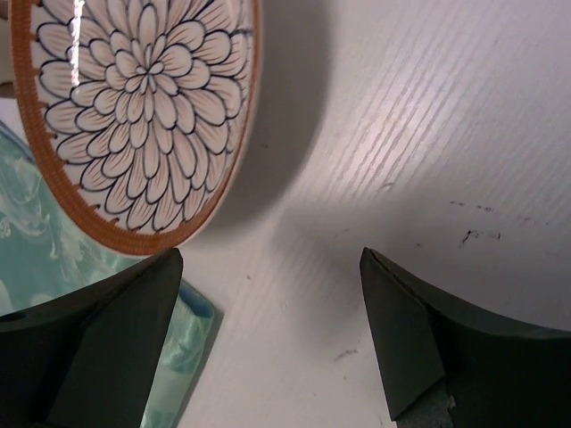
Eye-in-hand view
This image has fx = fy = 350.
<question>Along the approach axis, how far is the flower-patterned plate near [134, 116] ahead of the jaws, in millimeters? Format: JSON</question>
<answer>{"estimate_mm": 106}</answer>
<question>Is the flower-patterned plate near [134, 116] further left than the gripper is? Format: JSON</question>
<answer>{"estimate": true}</answer>
